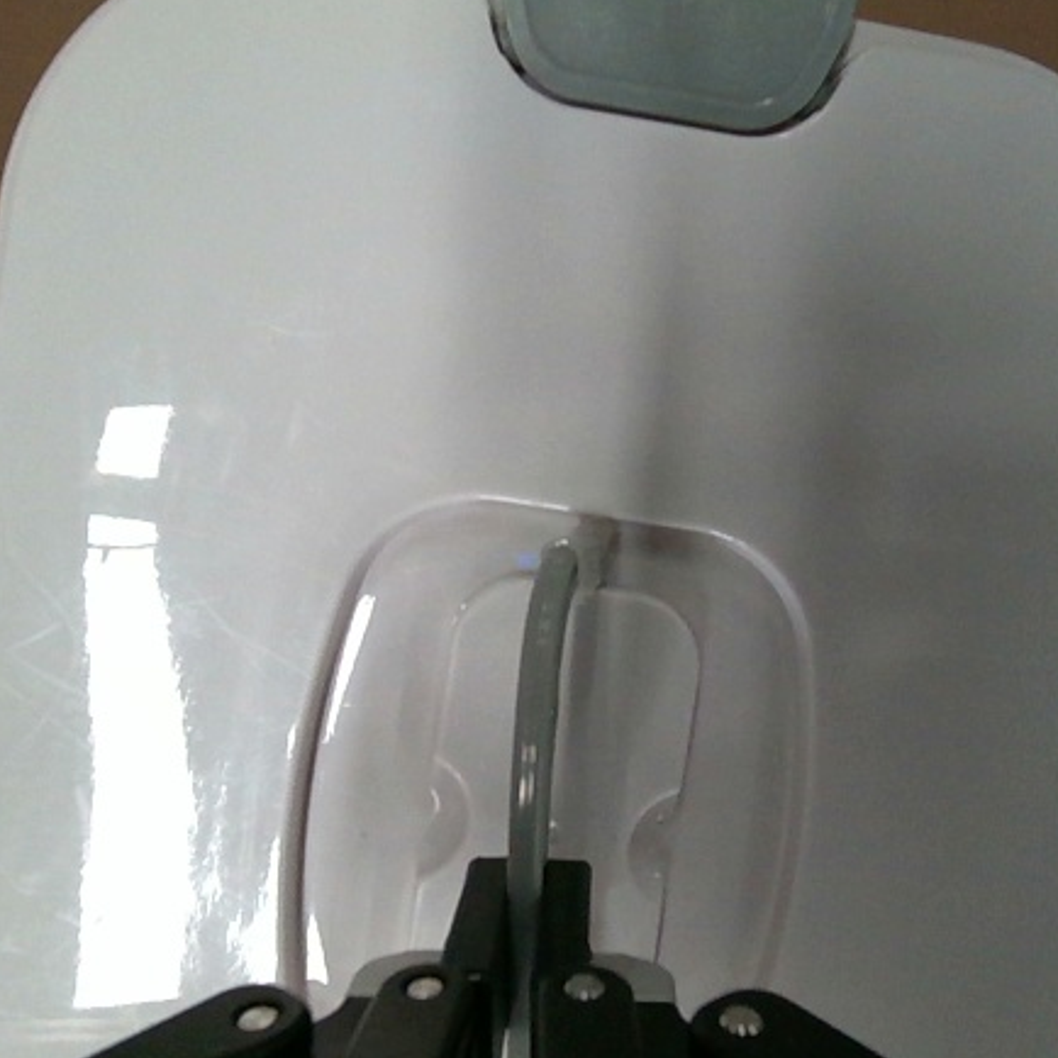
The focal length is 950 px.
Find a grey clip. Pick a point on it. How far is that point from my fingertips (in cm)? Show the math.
Where the fingertips would meet: at (526, 918), depth ≈ 16.4 cm
Grey clip: at (732, 49), depth ≈ 17.7 cm
Forward = object depth - fingertip depth = 17.7 - 16.4 = 1.3 cm
Right of the fingertips ≈ 3.8 cm
Down from the fingertips ≈ -15.9 cm
Straight-line distance = √(forward² + right² + down²) = √(1.3² + 3.8² + (-15.9)²) = 16.4 cm
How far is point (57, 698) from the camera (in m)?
0.173
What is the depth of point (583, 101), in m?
0.177
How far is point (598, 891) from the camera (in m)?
0.182
